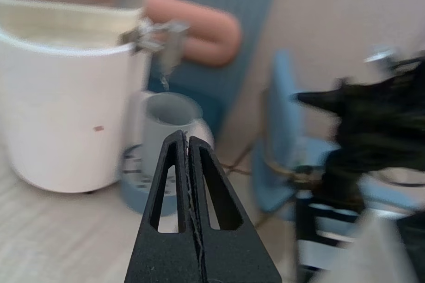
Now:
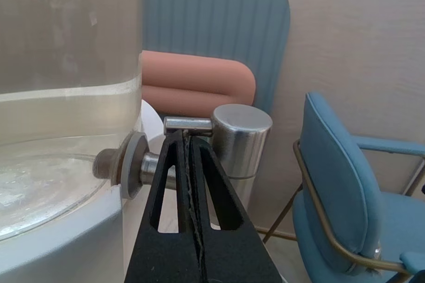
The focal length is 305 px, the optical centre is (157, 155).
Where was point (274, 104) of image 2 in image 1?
[252, 56]
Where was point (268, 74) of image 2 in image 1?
[251, 28]
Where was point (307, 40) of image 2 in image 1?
[288, 3]
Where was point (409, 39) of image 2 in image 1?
[367, 16]
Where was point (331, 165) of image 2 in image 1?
[275, 102]
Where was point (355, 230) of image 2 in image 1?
[280, 148]
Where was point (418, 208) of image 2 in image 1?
hidden
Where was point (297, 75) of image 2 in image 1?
[275, 33]
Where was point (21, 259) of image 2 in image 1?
[99, 52]
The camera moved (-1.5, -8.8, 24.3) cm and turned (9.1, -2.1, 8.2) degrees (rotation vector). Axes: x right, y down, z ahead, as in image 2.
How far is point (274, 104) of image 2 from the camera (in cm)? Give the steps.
Match in image 1: (252, 56)
Lens distortion: small
Without the rotation = (252, 56) rotated by (-9.1, 2.1, -8.2) degrees = (249, 94)
Shift in x = 249 - 274 = -25 px
Pixels from centre = 249 - 157 = 92 px
Depth = (focal length * move right - pixels from centre * move ahead) / shift = (305 * (-1.5) - 92 * 24.3) / (-25) = (-457.5 - 2235.6) / (-25) = -2693.1 / (-25) = 107.7 cm
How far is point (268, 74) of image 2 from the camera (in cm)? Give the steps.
Match in image 1: (251, 28)
Lens distortion: small
Without the rotation = (251, 28) rotated by (-9.1, 2.1, -8.2) degrees = (243, 68)
Shift in x = 243 - 268 = -25 px
Pixels from centre = 243 - 157 = 86 px
Depth = (focal length * move right - pixels from centre * move ahead) / shift = (305 * (-1.5) - 86 * 24.3) / (-25) = (-457.5 - 2089.8) / (-25) = -2547.3 / (-25) = 101.9 cm
